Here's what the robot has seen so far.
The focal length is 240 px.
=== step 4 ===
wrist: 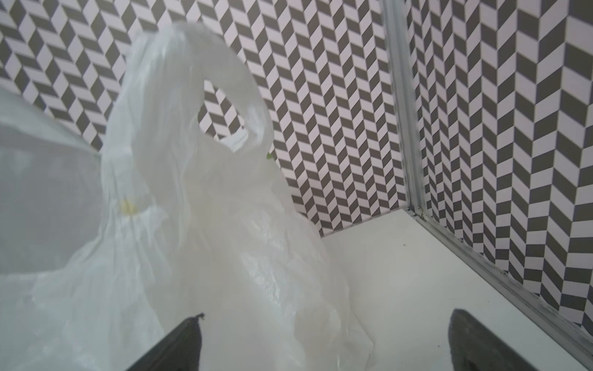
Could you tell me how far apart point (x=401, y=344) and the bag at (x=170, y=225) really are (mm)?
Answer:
287 mm.
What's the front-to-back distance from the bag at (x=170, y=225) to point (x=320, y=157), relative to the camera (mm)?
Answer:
361 mm.
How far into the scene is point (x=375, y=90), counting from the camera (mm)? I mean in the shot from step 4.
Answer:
474 mm.
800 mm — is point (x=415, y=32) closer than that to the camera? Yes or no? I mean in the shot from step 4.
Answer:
Yes.
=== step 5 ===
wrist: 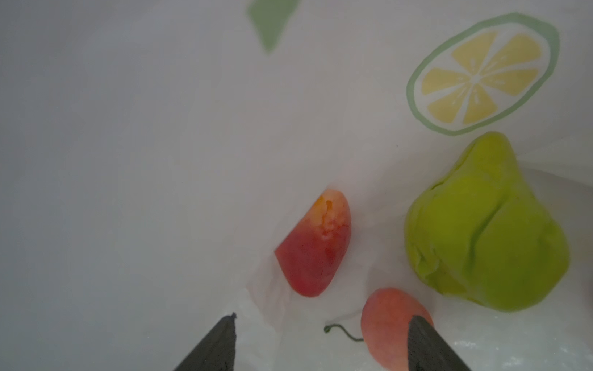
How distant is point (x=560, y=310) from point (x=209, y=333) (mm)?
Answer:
164 mm.
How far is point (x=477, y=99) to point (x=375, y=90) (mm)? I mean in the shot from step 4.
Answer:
191 mm.
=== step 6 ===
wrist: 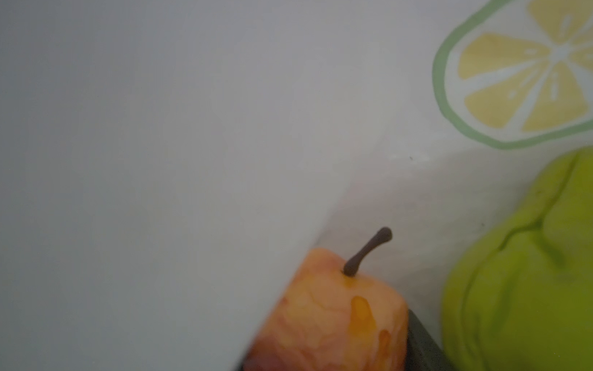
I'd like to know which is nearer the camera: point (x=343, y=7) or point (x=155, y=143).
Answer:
Point (x=343, y=7).
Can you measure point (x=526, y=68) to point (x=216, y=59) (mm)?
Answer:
181 mm.
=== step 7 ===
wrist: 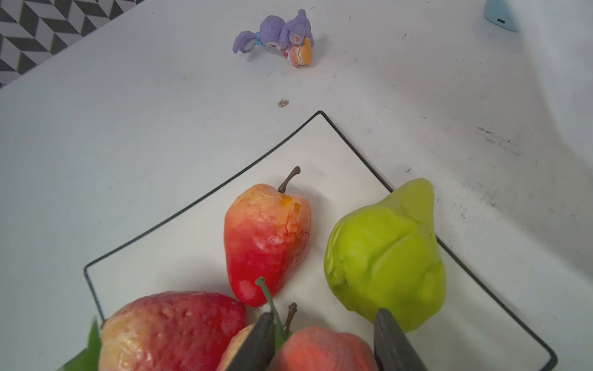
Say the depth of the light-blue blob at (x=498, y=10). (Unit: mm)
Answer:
241 mm.
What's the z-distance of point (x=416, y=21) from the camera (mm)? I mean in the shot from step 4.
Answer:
371 mm.
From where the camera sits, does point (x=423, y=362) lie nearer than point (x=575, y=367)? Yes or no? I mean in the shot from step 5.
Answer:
Yes.
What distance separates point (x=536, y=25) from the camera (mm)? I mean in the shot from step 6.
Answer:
110 mm.
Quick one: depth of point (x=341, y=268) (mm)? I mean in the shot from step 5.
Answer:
174 mm.
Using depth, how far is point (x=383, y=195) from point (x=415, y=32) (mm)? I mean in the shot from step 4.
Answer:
303 mm.
